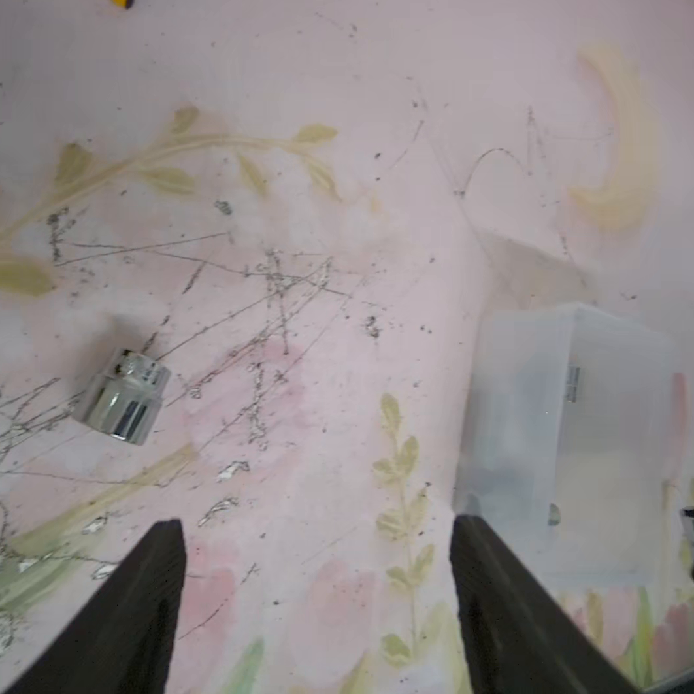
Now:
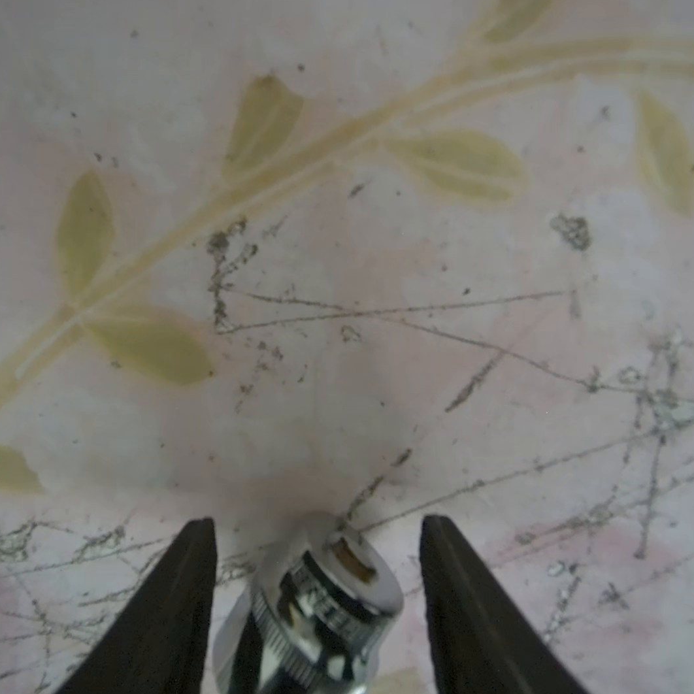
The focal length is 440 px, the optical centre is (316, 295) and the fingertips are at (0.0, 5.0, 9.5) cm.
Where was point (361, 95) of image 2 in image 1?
[120, 152]
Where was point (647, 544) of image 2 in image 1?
[288, 346]
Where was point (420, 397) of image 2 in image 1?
[169, 288]
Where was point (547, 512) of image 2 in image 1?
[240, 338]
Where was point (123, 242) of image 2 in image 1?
out of view
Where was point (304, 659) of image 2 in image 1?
[135, 386]
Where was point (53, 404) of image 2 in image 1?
out of view
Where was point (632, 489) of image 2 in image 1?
[275, 320]
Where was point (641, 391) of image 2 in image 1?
[267, 274]
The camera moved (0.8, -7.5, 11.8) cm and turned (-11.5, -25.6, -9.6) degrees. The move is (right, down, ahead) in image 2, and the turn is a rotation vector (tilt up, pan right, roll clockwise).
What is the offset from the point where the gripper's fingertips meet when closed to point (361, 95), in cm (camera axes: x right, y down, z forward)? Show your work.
In image 1: (120, 152)
Lens distortion: small, but non-square pixels can throw off triangulation
Estimated depth ≈ 9.2 cm
Right of the camera ≈ 0.9 cm
Down from the camera ≈ -3.9 cm
From the fingertips = (right, down, depth) - fingertips = (0.9, -3.9, 9.2) - (0.0, 5.0, 9.5) = (0.9, -8.9, -0.3) cm
Between the fingers? no
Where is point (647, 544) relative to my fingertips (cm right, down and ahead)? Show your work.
In image 1: (288, 346)
Lens distortion: small
Corrected for the turn = (288, 346) rotated by (11.5, 25.6, 9.6) degrees = (492, 269)
Shift in y = 269 - 544 = -275 px
Pixels from centre = 269 - 295 = -26 px
Depth = (focal length · move down - pixels from centre · move ahead) / shift = (440 · (-7.5) - (-26) · 11.8) / (-275) = (-3300 - (-306.8)) / (-275) = -2993.2 / (-275) = 10.9 cm
Right of the camera ≈ 8.2 cm
Down from the camera ≈ 5.8 cm
From the fingertips = (right, down, depth) - fingertips = (8.2, 5.8, 10.9) - (0.0, 5.0, 9.5) = (8.2, 0.8, 1.4) cm
Between the fingers? no
